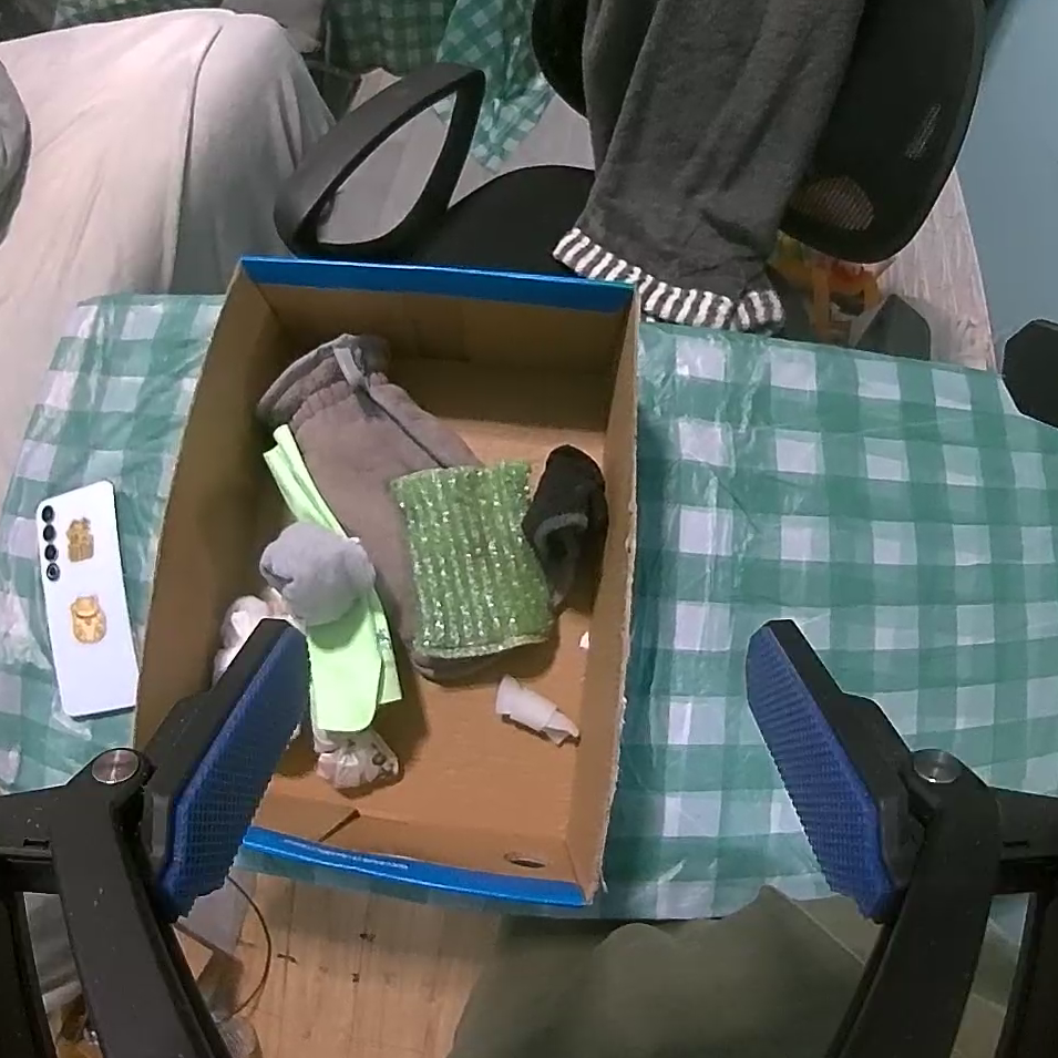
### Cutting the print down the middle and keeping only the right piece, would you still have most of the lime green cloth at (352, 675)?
no

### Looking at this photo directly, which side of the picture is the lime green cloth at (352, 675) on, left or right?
left

